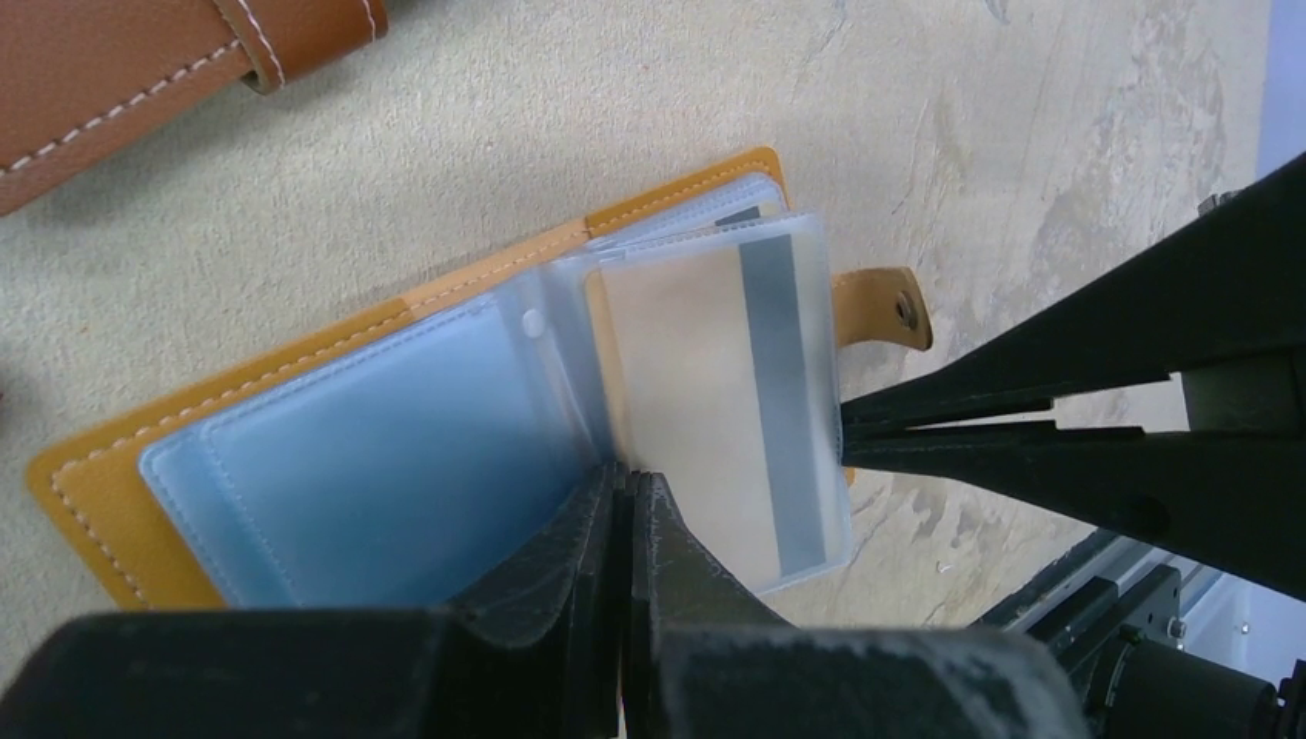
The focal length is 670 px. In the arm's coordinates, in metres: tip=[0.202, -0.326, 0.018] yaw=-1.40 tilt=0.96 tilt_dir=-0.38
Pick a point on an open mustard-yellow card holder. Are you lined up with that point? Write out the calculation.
Open mustard-yellow card holder: pixel (94, 494)
Where the gripper would land, going straight down: (606, 474)
Offset right in the image ≈ -0.092 m
Offset up in the image ≈ 0.009 m (as if seen from straight overhead; perspective puts the point's pixel below the landing spot)
Image right, in the arm's axes = (cos(yaw), sin(yaw)) = (cos(-1.40), sin(-1.40)) = (0.170, -0.985)
Image up, in the arm's axes = (-sin(yaw), cos(yaw)) = (0.985, 0.170)
Move = offset right × image right + offset up × image up = -0.092 × (0.170, -0.985) + 0.009 × (0.985, 0.170) = (-0.007, 0.092) m
Target = tip + move = (0.202, -0.326) + (-0.007, 0.092) = (0.195, -0.234) m
Length of the move = √((-0.007)² + 0.092²) = 0.092 m
Lined up (within 0.02 m)? 0.092 ≥ 0.02, so no
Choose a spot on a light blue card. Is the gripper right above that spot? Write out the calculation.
Light blue card: pixel (387, 462)
Where the gripper would land, going straight down: (606, 474)
Offset right in the image ≈ -0.050 m
Offset up in the image ≈ 0.009 m
Image right, in the arm's axes = (cos(yaw), sin(yaw)) = (cos(-1.40), sin(-1.40)) = (0.170, -0.985)
Image up, in the arm's axes = (-sin(yaw), cos(yaw)) = (0.985, 0.170)
Move = offset right × image right + offset up × image up = -0.050 × (0.170, -0.985) + 0.009 × (0.985, 0.170) = (0.000, 0.051) m
Target = tip + move = (0.202, -0.326) + (0.000, 0.051) = (0.202, -0.275) m
Length of the move = √(0.000² + 0.051²) = 0.051 m
Lined up (within 0.02 m)? 0.051 ≥ 0.02, so no
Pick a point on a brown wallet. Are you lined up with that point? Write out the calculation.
Brown wallet: pixel (153, 62)
Where the gripper would land, going straight down: (606, 474)
Offset right in the image ≈ -0.082 m
Offset up in the image ≈ 0.067 m
Image right, in the arm's axes = (cos(yaw), sin(yaw)) = (cos(-1.40), sin(-1.40)) = (0.170, -0.985)
Image up, in the arm's axes = (-sin(yaw), cos(yaw)) = (0.985, 0.170)
Move = offset right × image right + offset up × image up = -0.082 × (0.170, -0.985) + 0.067 × (0.985, 0.170) = (0.052, 0.092) m
Target = tip + move = (0.202, -0.326) + (0.052, 0.092) = (0.254, -0.234) m
Length of the move = √(0.052² + 0.092²) = 0.106 m
Lined up (within 0.02 m)? 0.106 ≥ 0.02, so no
